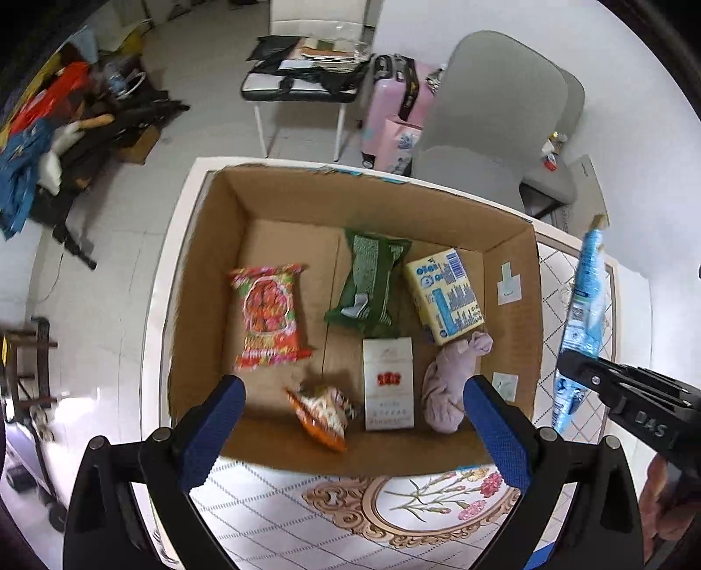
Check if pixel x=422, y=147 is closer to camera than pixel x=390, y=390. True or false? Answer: false
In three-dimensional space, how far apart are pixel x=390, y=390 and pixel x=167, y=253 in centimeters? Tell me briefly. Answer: approx 34.1 centimeters
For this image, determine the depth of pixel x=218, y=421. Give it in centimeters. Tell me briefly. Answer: About 8.1 centimeters from the camera.
